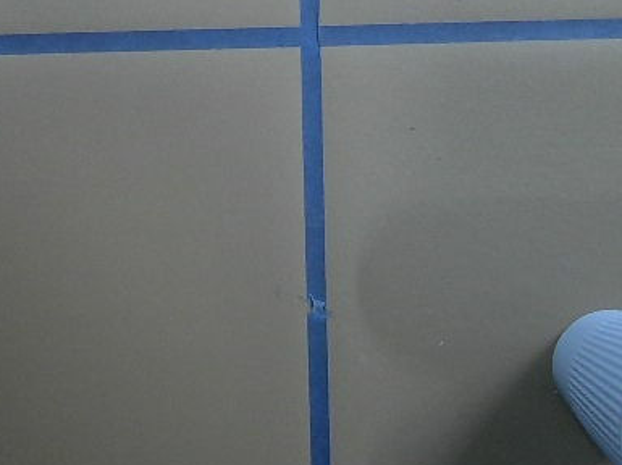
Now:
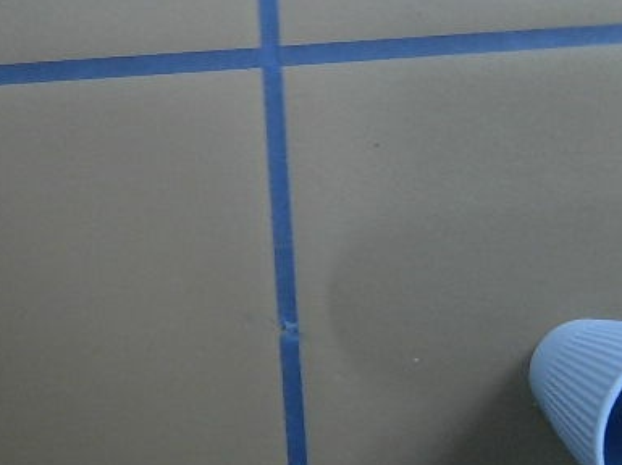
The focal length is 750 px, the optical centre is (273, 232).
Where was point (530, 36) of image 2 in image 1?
[569, 26]
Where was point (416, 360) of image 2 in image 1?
[441, 343]
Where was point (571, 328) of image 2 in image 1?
[597, 318]
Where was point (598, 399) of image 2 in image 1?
out of view
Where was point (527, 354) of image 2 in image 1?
[552, 342]
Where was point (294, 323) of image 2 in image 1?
[323, 302]
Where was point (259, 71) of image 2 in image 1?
[298, 50]
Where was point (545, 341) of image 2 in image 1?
[570, 330]
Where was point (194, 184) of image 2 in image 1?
[229, 161]
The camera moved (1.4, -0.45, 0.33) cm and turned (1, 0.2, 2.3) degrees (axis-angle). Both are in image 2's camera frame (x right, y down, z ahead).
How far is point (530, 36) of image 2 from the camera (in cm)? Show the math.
Same point in image 1: (569, 26)
Lens distortion: small
With the camera's turn undone = (569, 26) rotated by (-1, -0.2, -2.3) degrees = (556, 29)
Shift in x = 556 − 530 = 26 px
Pixels from centre = 556 − 273 = 283 px
Depth = (focal length × move right − pixels from centre × move ahead) / shift = (750 × 1.4 − 283 × 0.33) / 26 = (1050 − 93.39) / 26 = 956.61 / 26 = 36.8 cm
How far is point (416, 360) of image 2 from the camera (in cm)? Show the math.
Same point in image 1: (441, 343)
Lens distortion: small
With the camera's turn undone = (441, 343) rotated by (-1, -0.2, -2.3) degrees = (443, 350)
Shift in x = 443 − 416 = 27 px
Pixels from centre = 443 − 273 = 170 px
Depth = (focal length × move right − pixels from centre × move ahead) / shift = (750 × 1.4 − 170 × 0.33) / 27 = (1050 − 56.1) / 27 = 993.9 / 27 = 36.8 cm
